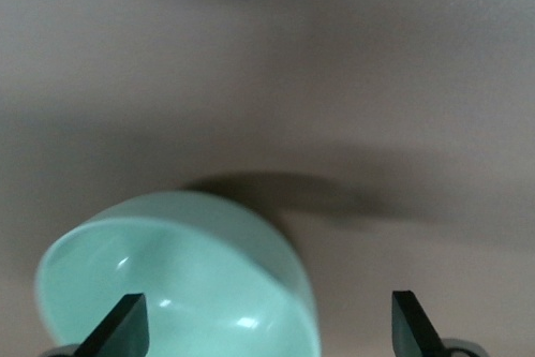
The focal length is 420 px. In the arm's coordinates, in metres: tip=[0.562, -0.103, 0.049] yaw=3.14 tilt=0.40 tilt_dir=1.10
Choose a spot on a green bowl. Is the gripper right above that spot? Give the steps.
Green bowl: pixel (233, 315)
Spot straight below the gripper: (276, 279)
Error right in the picture ≈ -0.034 m
Error up in the picture ≈ -0.064 m
Picture right, in the arm's axes = (cos(yaw), sin(yaw)) = (cos(3.14), sin(3.14)) = (-1.000, 0.002)
Picture up, in the arm's axes = (-sin(yaw), cos(yaw)) = (-0.002, -1.000)
Move = error right × picture right + error up × picture up = -0.034 × (-1.000, 0.002) + (-0.064) × (-0.002, -1.000) = (0.034, 0.064) m
New position = tip + move = (0.562, -0.103) + (0.034, 0.064) = (0.596, -0.039) m
Length of the move = √(0.034² + 0.064²) = 0.072 m
Lined up (within 0.02 m)? 0.072 ≥ 0.02, so no
